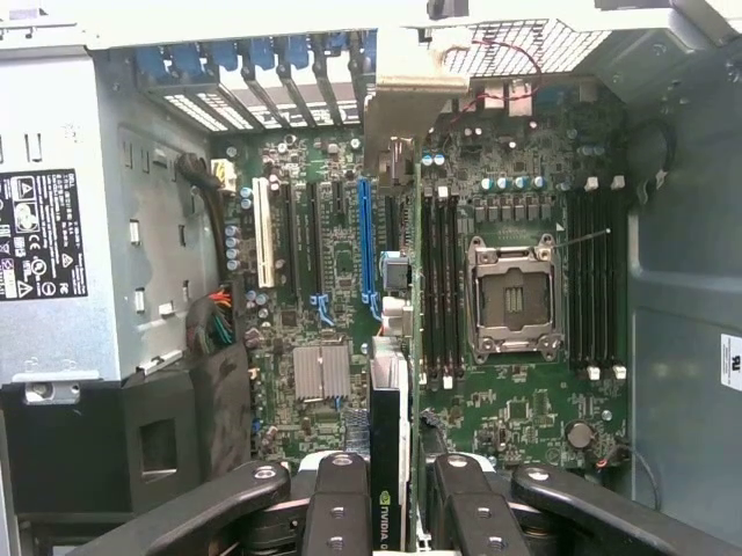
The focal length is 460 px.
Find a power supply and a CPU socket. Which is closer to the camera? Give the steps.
Power supply: at (58, 232), depth ≈ 22.7 cm
CPU socket: at (510, 295), depth ≈ 36.5 cm
Compare the depths: 22.7 < 36.5
Closer to the camera: power supply
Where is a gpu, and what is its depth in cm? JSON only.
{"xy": [388, 465], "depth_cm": 12.0}
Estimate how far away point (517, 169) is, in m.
0.360
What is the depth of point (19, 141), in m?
0.224
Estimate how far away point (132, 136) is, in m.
0.255
